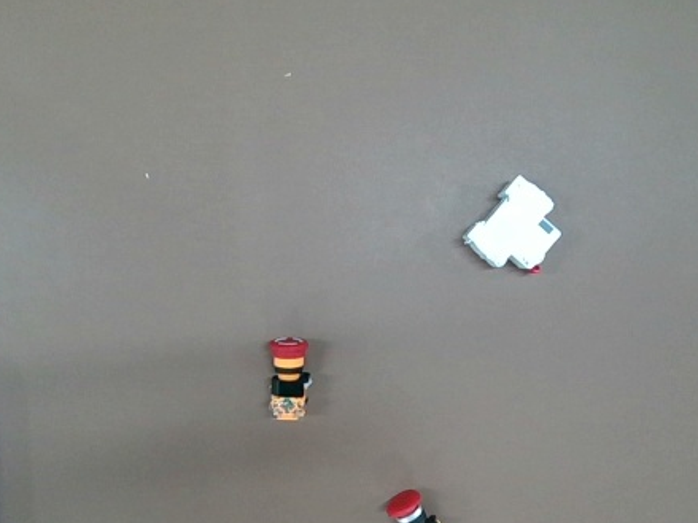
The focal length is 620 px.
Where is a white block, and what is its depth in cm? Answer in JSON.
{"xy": [515, 226], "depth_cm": 56.5}
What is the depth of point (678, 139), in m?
0.586
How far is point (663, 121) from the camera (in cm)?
58.3
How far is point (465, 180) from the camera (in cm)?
59.4
